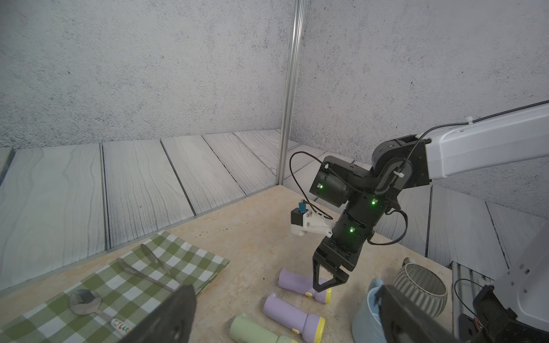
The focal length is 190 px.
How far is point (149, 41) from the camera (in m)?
0.43
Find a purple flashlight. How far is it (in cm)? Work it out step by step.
Position in the image: (300, 281)
Edges: (279, 276), (330, 295)
Size in pixels = sqrt((330 - 279)^2 + (295 - 276)^2) = 54 px
Actual size ≈ 12.0 cm
Depth = focal length * actual size / size in pixels = 190 * 12.0 / 54 = 42.2 cm
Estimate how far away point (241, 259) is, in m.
0.50
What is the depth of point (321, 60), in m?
0.73
